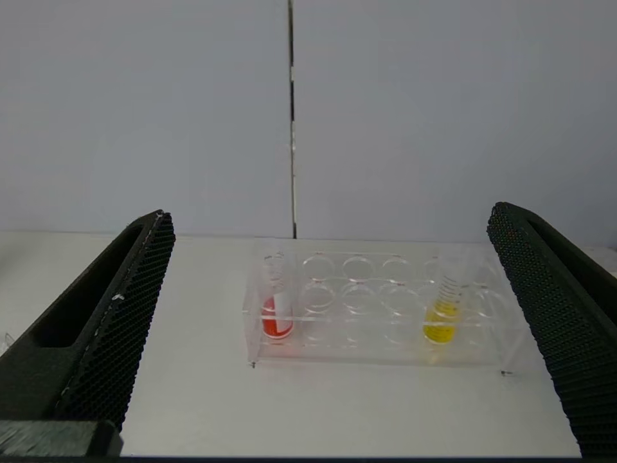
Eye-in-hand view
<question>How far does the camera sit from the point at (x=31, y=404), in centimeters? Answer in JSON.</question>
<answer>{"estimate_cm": 6.4}</answer>
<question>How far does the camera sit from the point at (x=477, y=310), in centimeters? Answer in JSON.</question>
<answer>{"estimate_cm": 37.2}</answer>
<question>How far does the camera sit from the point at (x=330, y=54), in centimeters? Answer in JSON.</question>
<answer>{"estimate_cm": 37.8}</answer>
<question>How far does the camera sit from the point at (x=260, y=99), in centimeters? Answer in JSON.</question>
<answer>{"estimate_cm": 40.6}</answer>
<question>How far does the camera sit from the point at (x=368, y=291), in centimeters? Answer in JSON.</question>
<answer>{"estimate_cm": 43.6}</answer>
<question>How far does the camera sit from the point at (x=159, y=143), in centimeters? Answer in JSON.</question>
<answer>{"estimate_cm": 44.2}</answer>
